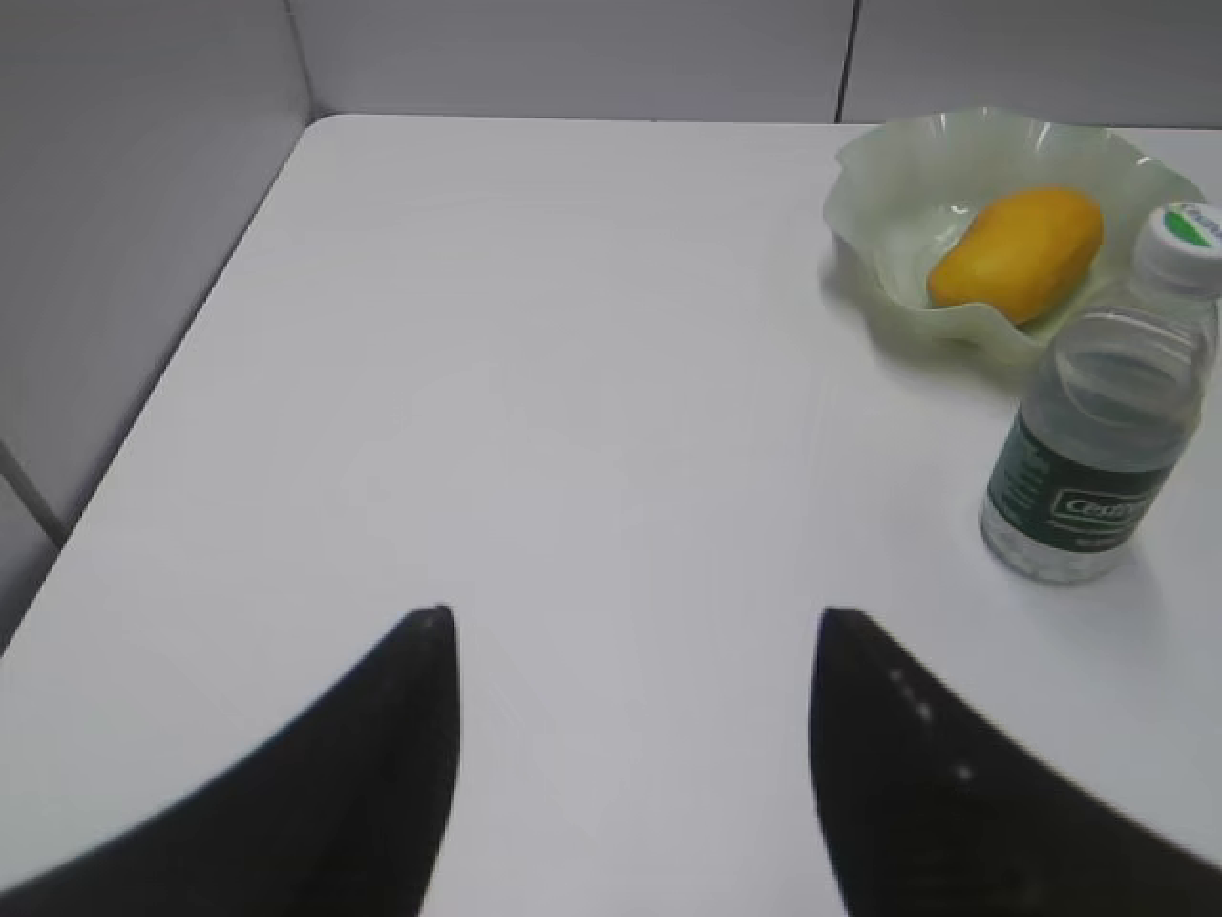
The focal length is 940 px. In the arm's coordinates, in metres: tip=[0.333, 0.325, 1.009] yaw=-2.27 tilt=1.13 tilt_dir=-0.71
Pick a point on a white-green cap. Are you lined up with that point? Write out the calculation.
White-green cap: at (1177, 253)
Going straight down, the gripper lands: below the image
Offset right in the image ≈ 0.178 m
Offset up in the image ≈ 0.190 m
Image right, in the arm's axes = (cos(yaw), sin(yaw)) = (cos(-2.27), sin(-2.27)) = (-0.644, -0.765)
Image up, in the arm's axes = (-sin(yaw), cos(yaw)) = (0.765, -0.644)
Move = offset right · image right + offset up · image up = 0.178 · (-0.644, -0.765) + 0.190 · (0.765, -0.644) = (0.031, -0.259) m
Goal = tip + move = (0.333, 0.325) + (0.031, -0.259) = (0.364, 0.066) m
Distance to move = √(0.031² + (-0.259)²) = 0.261 m
Lined up (within 0.02 m)? 0.261 ≥ 0.02, so no
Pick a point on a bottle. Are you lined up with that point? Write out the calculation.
Bottle: at (1110, 411)
Going straight down, the gripper lands: below the image
Offset right in the image ≈ 0.180 m
Offset up in the image ≈ 0.181 m
Image right, in the arm's axes = (cos(yaw), sin(yaw)) = (cos(-2.27), sin(-2.27)) = (-0.644, -0.765)
Image up, in the arm's axes = (-sin(yaw), cos(yaw)) = (0.765, -0.644)
Move = offset right · image right + offset up · image up = 0.180 · (-0.644, -0.765) + 0.181 · (0.765, -0.644) = (0.023, -0.254) m
Goal = tip + move = (0.333, 0.325) + (0.023, -0.254) = (0.356, 0.071) m
Distance to move = √(0.023² + (-0.254)²) = 0.255 m
Lined up (within 0.02 m)? 0.255 ≥ 0.02, so no
